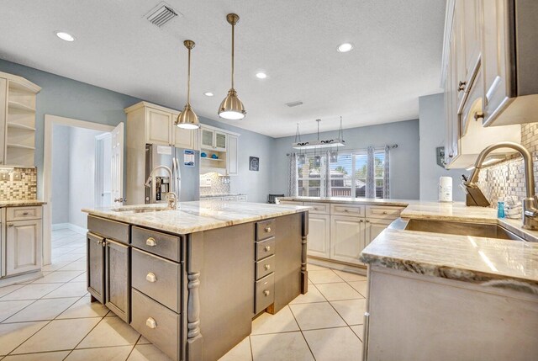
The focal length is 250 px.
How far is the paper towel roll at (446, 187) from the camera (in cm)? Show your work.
Edges: (445, 176), (445, 202)
Real size ≈ 30.0 cm
Size in pixels = 202 − 176 = 26 px
Depth = focal length × real size ÷ size in pixels = 250 × 30.0 ÷ 26 = 288.5 cm
